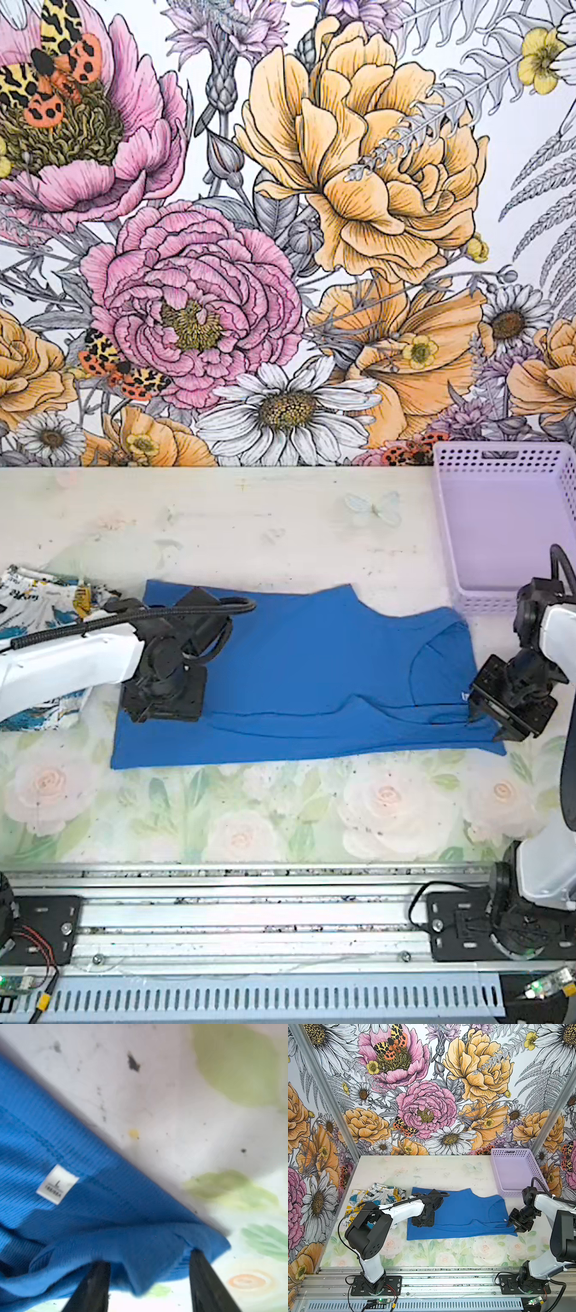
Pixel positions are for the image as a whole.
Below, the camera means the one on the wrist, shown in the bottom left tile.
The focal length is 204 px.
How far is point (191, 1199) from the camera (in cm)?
10.1
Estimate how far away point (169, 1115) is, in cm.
7.8
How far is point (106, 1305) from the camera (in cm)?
8.8
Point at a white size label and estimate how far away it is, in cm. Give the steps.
Pixel: (57, 1184)
Edge pixels: (46, 1177), (67, 1193)
Size in the image = √((67 − 46)² + (1193 − 1177)²) = 26 px
Physical size ≈ 1.2 cm
Distance from the camera = focal length × physical size ÷ size in the image = 204 × 1.2 ÷ 26 = 9.4 cm
